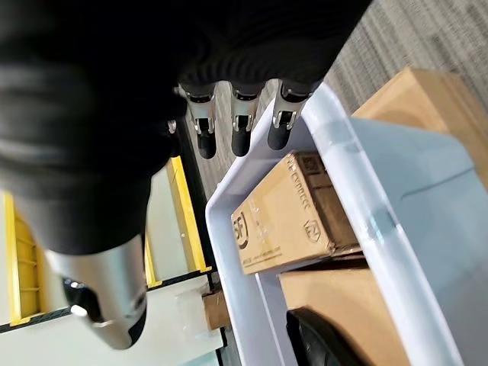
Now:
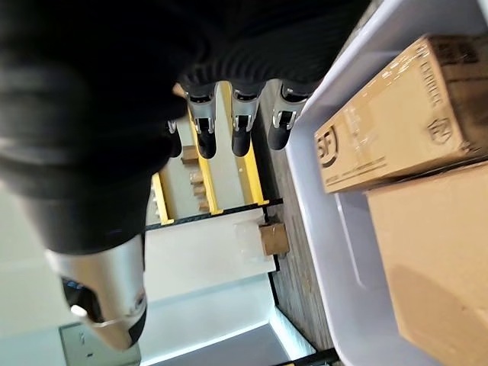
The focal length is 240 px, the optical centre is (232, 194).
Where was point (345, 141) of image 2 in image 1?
[251, 228]
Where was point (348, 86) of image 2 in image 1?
[247, 181]
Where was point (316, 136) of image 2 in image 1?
[232, 218]
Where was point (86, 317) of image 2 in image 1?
on the gripper
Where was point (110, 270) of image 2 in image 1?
on the gripper
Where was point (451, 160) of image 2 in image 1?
[325, 257]
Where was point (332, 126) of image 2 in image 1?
[242, 213]
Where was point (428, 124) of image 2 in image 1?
[304, 224]
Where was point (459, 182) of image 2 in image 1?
[341, 272]
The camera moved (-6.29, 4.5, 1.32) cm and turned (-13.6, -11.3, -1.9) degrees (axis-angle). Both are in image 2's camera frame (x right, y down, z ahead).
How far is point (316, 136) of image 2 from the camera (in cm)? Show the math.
Same point in image 1: (232, 218)
Lens distortion: small
With the camera's turn undone = (232, 218) rotated by (13.6, 11.3, 1.9) degrees = (280, 161)
Shift in x = 280 - 316 = -36 px
Pixels from centre = 280 - 232 = 48 px
Depth = (focal length * move right - pixels from centre * move ahead) / shift = (240 * (-6.29) - 48 * 1.32) / (-36) = (-1509.6 - 63.36) / (-36) = -1572.96 / (-36) = 43.7 cm
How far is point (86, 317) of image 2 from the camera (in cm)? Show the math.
Same point in image 1: it moves with the camera, so can't triangulate
Estimated depth ≈ 6.9 cm
